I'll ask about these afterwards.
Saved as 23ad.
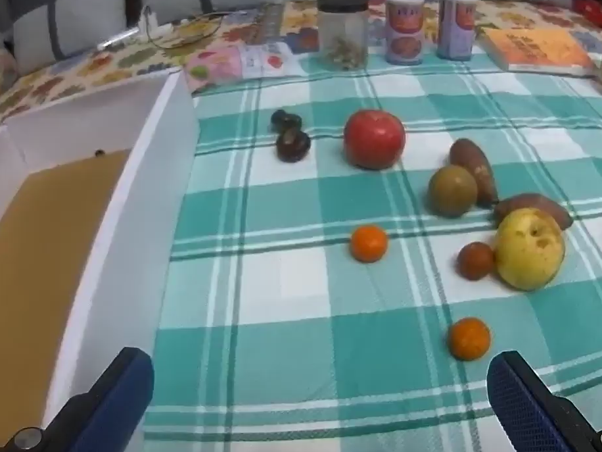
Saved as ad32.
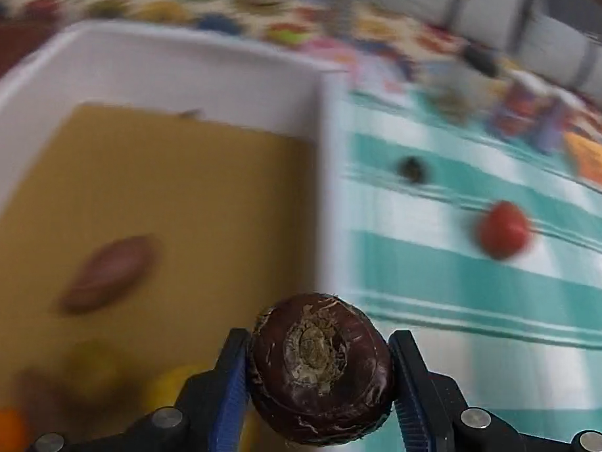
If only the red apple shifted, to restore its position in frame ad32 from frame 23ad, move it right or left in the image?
Right
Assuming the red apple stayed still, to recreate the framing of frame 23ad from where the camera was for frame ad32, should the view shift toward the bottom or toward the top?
Toward the bottom
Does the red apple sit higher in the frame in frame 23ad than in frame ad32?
Yes
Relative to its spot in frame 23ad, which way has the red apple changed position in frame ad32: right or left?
Right
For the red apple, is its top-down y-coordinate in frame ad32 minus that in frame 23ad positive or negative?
Positive
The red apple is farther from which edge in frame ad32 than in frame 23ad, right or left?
Left
